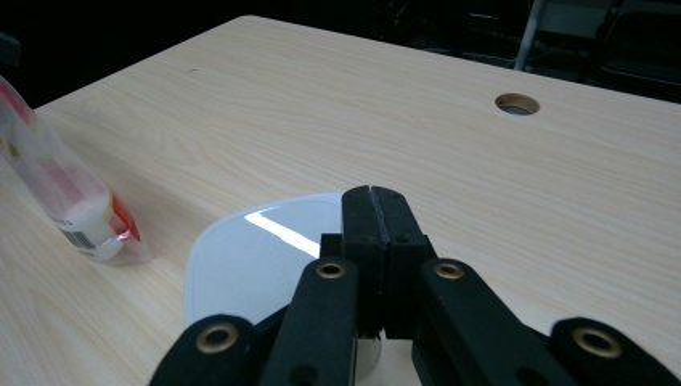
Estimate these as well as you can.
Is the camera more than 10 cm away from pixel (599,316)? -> yes
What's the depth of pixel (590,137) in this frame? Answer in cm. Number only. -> 36.2
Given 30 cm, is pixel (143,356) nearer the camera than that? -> yes
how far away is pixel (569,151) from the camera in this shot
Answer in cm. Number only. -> 34.8
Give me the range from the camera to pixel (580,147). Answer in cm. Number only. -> 35.2
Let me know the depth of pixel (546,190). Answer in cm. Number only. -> 31.3
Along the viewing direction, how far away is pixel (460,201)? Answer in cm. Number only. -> 31.0
